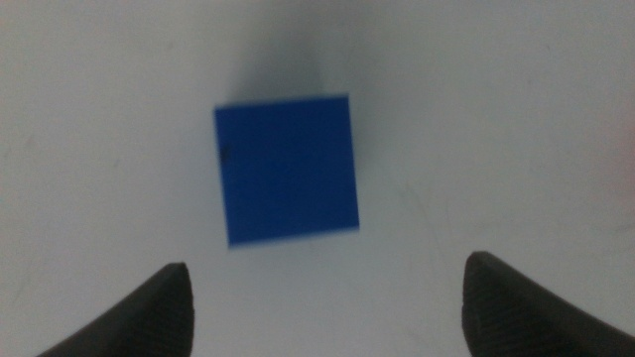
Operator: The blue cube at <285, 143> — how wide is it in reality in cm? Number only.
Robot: 4.9
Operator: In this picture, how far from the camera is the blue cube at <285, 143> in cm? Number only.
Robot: 16.3
